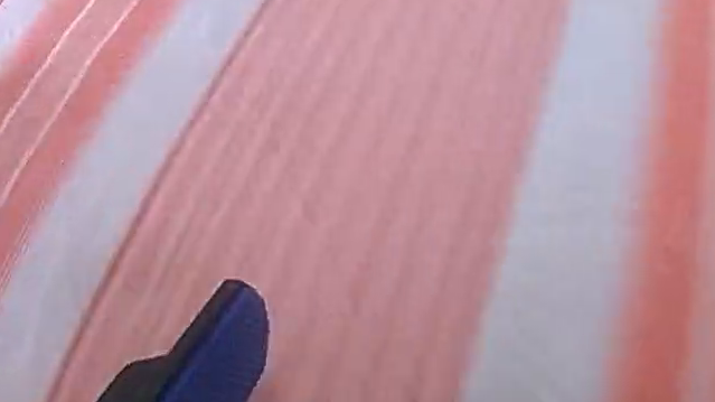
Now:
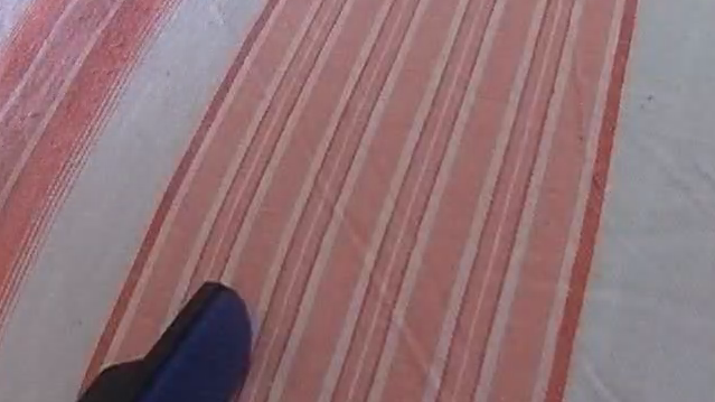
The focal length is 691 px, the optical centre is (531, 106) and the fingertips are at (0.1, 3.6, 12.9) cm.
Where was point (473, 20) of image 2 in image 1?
[422, 49]
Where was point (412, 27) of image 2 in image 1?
[377, 54]
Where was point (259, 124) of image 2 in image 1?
[241, 136]
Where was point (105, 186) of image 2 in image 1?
[97, 185]
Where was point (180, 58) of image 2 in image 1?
[170, 72]
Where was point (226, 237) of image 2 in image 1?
[212, 238]
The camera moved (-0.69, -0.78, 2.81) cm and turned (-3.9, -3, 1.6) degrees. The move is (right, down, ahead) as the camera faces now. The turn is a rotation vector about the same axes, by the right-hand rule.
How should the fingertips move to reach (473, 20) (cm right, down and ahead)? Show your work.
In image 1: (422, 49)
Lens distortion: too large to triangulate
Estimated depth ~ 15.1 cm
Right of the camera = (x - centre x) * depth / focal length = (473 - 531) * 15.1 / 691 = -1.3 cm
Down from the camera = (y - centre y) * depth / focal length = (20 - 106) * 15.1 / 691 = -1.9 cm
From the fingertips = (right, down, depth) - fingertips = (-1.3, -1.9, 15.1) - (0.1, 3.6, 12.9) = (-1.4, -5.5, 2.2) cm
If I closed now, would that point be between the fingertips? no
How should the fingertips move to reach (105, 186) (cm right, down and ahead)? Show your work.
In image 1: (97, 185)
Lens distortion: too large to triangulate
Estimated depth ~ 12.7 cm
Right of the camera ~ -9.1 cm
Down from the camera ~ 1.7 cm
From the fingertips = (right, down, depth) - fingertips = (-9.1, 1.7, 12.7) - (0.1, 3.6, 12.9) = (-9.2, -1.9, -0.2) cm
If I closed now, would that point be between the fingertips? no
